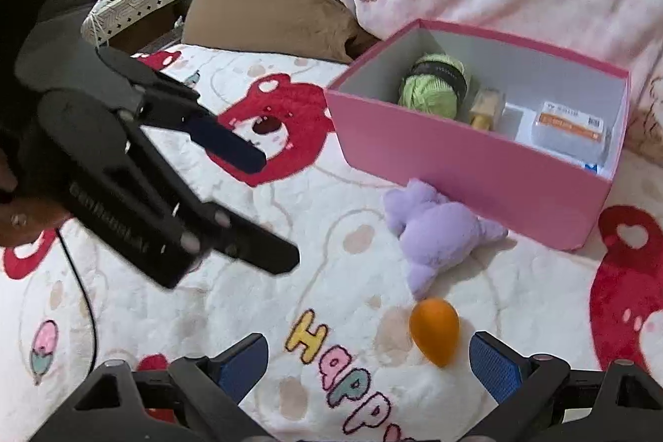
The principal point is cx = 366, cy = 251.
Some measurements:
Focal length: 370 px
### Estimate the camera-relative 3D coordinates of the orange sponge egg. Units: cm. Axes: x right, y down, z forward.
[5.1, 5.3, 27.6]

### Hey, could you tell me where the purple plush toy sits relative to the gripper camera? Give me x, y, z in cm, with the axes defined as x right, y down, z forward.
[6.3, -2.0, 31.5]

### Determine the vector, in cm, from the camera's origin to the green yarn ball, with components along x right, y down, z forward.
[7.0, -18.2, 39.0]

